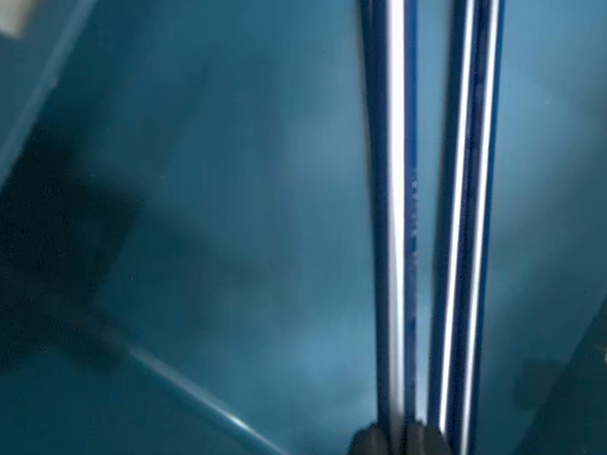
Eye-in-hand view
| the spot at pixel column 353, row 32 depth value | 15.0 cm |
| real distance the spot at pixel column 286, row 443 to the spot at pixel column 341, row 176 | 8.0 cm |
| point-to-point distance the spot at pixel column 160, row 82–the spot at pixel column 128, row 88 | 1.0 cm |
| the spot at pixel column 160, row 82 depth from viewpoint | 16.5 cm |
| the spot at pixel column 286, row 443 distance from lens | 17.1 cm |
